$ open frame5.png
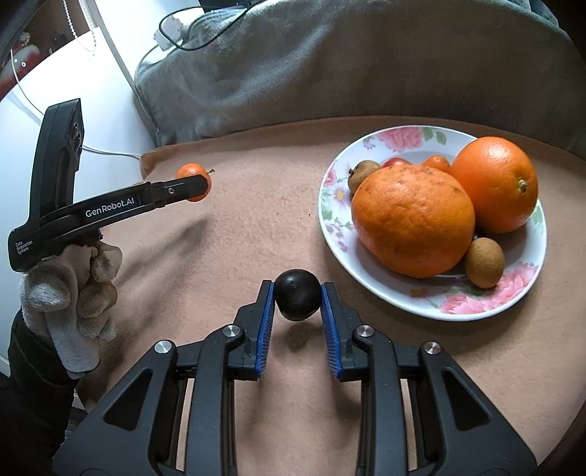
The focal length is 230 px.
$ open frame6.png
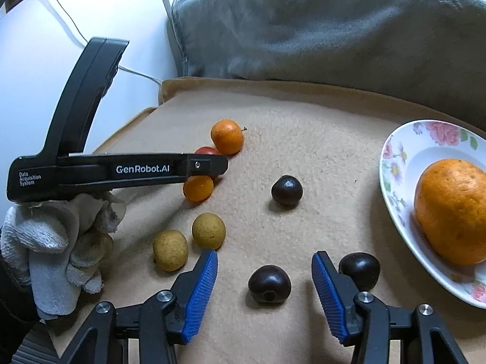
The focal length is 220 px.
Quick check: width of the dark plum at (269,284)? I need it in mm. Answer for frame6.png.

25

